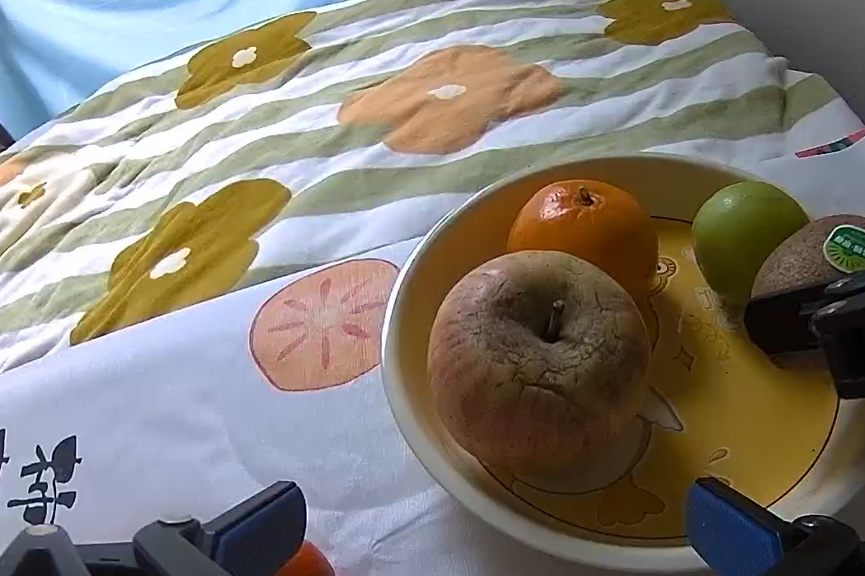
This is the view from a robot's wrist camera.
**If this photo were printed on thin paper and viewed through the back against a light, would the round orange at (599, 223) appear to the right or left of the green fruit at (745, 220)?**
right

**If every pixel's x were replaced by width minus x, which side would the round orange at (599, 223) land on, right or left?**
left

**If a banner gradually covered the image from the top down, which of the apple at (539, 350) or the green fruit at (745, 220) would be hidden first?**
the green fruit

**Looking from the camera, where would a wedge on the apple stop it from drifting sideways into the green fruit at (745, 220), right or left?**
right

